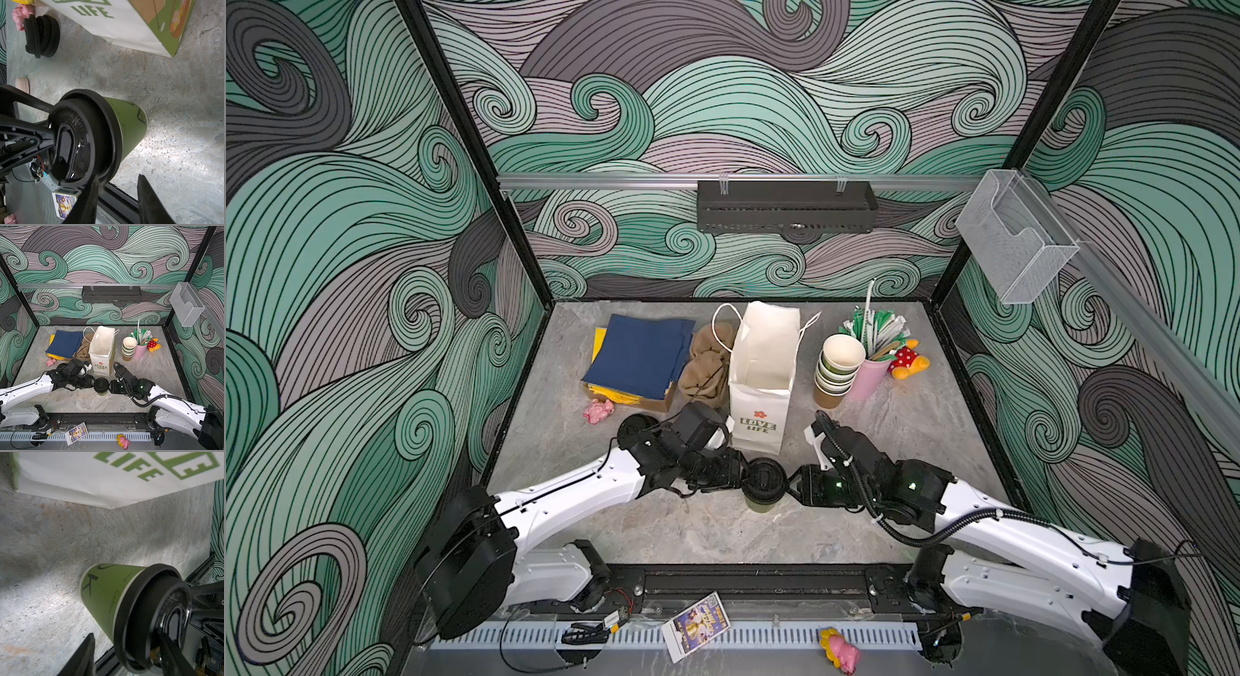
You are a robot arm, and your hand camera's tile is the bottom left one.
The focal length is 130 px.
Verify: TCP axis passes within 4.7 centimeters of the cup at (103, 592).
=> yes
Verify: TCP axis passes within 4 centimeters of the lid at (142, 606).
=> yes
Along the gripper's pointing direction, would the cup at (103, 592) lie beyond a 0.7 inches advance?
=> yes
